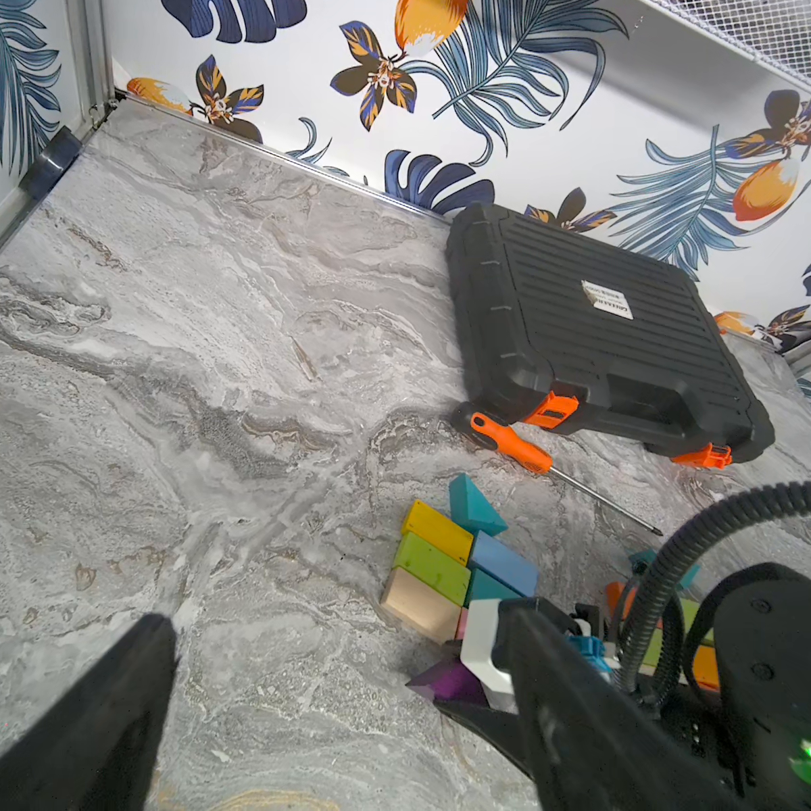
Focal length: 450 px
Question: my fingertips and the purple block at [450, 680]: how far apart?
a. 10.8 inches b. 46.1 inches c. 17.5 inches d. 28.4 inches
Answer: a

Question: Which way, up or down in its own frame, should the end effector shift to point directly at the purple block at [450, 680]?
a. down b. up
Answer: a

